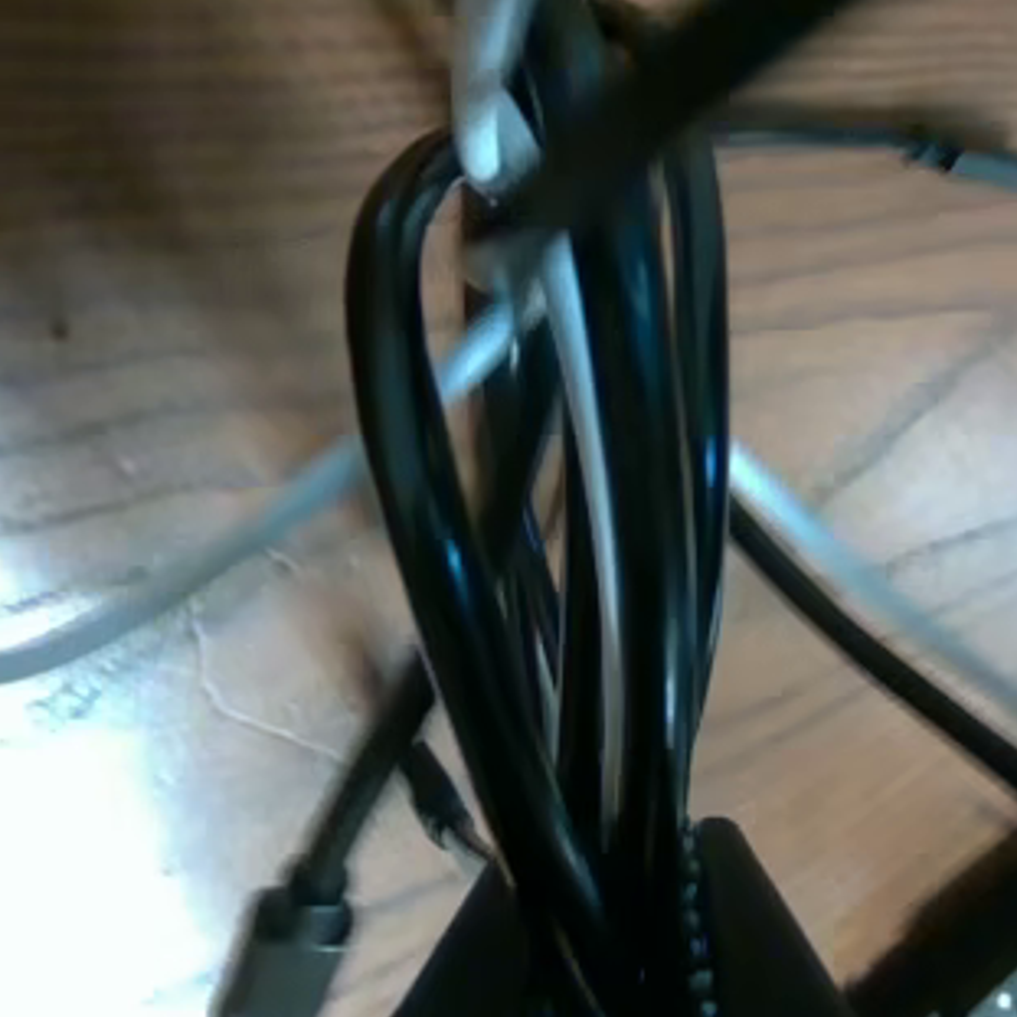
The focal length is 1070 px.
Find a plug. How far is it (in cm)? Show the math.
Location: (286, 946)
Endpoints: (234, 953), (328, 989)
Size in pixels = √((328 - 234)² + (989 - 953)²) = 101 px
Real size ≈ 1.8 cm
Depth = focal length · real size / size in pixels = 1070 · 1.8 / 101 = 19.1 cm
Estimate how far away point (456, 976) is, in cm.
6.5
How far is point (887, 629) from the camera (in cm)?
27.7
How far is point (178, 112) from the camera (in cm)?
13.2
